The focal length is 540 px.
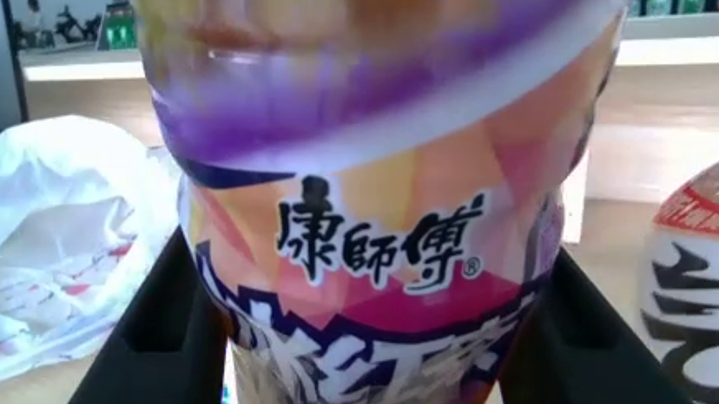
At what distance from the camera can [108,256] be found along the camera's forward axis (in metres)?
0.563

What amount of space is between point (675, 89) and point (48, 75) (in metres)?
0.790

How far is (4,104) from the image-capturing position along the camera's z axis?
75.1 centimetres

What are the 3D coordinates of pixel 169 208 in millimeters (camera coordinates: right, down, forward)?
(-181, 7, 497)

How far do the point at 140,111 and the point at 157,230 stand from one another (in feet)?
1.370

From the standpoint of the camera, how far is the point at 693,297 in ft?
0.575

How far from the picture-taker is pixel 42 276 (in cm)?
54.3

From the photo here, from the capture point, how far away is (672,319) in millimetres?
183

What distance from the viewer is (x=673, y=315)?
7.18 inches

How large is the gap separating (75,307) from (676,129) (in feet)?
1.921

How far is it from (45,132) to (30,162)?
4.3 cm

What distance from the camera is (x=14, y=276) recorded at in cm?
54.6

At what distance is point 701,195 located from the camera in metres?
0.181

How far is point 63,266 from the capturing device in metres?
0.557

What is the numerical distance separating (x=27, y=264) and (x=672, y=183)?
677mm

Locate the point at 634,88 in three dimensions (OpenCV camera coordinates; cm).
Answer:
(25.9, -10.8, 53.6)

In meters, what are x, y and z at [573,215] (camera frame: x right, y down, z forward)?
(0.190, 0.012, 0.502)
